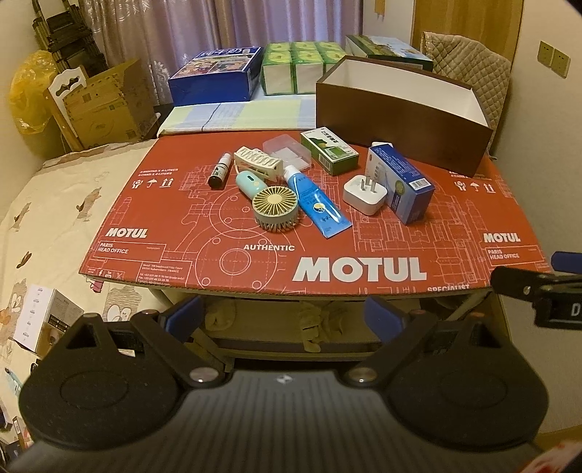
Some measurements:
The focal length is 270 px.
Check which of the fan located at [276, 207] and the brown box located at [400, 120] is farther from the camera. The brown box.
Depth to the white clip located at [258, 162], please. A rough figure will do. ~417 millimetres.
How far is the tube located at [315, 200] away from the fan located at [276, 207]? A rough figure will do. ~70 millimetres.
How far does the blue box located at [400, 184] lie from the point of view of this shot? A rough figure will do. ~351 millimetres.
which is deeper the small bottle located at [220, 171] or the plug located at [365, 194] The small bottle.
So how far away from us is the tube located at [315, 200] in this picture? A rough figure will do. ~402 millimetres.
